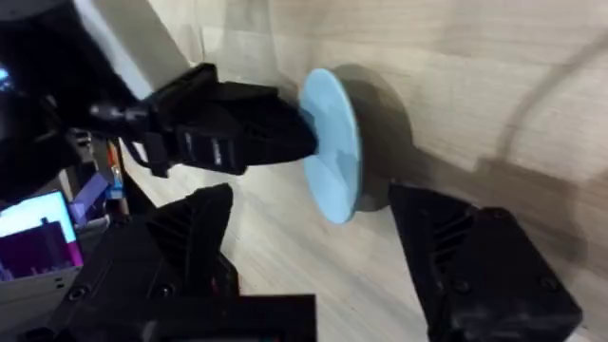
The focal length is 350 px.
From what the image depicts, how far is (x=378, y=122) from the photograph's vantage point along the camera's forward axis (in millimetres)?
244

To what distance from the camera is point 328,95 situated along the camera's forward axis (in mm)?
239

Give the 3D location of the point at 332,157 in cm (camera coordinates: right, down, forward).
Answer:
(1.8, -0.6, 25.9)

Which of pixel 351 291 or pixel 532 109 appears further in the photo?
pixel 351 291

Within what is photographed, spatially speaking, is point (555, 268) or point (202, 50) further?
point (202, 50)

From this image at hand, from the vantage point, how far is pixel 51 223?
1.74 metres

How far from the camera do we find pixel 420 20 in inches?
7.99

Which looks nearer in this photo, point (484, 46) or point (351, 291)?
point (484, 46)

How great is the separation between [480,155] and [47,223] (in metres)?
2.10

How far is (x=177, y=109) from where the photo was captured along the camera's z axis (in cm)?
25.6

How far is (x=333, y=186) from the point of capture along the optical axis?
0.862ft

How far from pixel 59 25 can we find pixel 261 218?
10.50 inches

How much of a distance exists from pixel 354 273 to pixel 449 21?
21.0 centimetres

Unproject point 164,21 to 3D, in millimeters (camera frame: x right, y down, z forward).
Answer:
(-207, -209, 501)

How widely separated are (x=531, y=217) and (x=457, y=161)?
47mm

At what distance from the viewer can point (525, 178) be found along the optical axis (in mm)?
178

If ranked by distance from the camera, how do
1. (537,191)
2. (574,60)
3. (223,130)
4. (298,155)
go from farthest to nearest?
1. (298,155)
2. (223,130)
3. (537,191)
4. (574,60)

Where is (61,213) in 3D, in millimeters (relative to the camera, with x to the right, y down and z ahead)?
(-1246, 240, 1751)

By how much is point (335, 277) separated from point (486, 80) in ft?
0.72

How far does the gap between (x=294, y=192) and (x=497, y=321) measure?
0.848 feet

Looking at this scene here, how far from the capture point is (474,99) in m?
0.19

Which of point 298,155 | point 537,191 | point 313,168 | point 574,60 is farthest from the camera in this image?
point 313,168

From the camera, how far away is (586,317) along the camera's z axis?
0.17m
